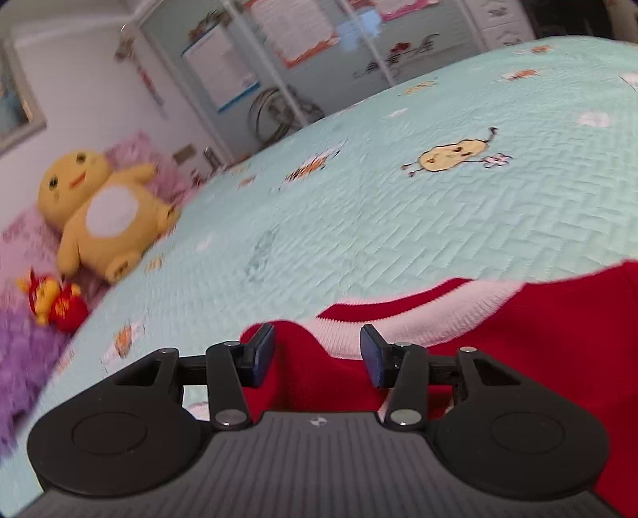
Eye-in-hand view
The striped cuff seen at (399, 315) lies at roughly 0.169 m from the camera.
The estimated depth of the spot at (373, 262) from the camera is 0.240 m.
A string stretched from the striped cuff seen at (399, 315) to the spot at (373, 262) would measure 0.077 m.
The vector from the spot at (438, 328) to the spot at (194, 51) has a length of 2.444 m.
The spot at (388, 111) and the spot at (402, 289) sit about 0.589 m from each other.
